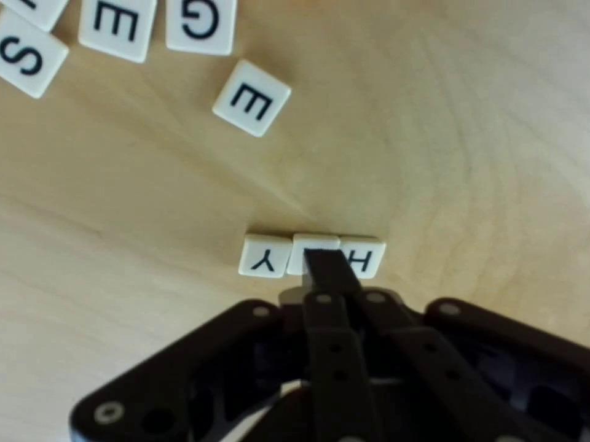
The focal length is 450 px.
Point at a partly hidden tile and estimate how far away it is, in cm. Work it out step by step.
Location: (200, 19)
Opposite edges: (166, 27), (234, 27)
Size in the image = 234 - 166 = 68 px
Real size: about 1.9 cm
Depth = focal length * real size / size in the image = 450 * 1.9 / 68 = 12.6 cm
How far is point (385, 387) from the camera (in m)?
0.095
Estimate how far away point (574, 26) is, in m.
0.135
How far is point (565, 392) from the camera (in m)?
0.098
